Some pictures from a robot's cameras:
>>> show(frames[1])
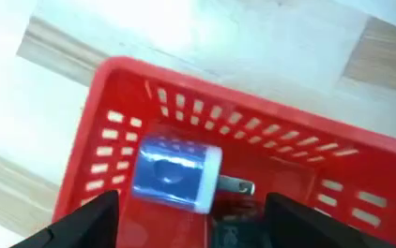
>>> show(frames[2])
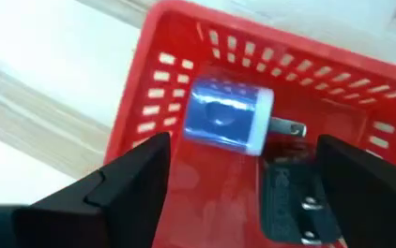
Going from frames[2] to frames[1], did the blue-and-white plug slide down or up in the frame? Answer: down
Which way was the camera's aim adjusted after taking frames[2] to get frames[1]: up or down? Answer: up
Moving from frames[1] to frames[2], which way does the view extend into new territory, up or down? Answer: down
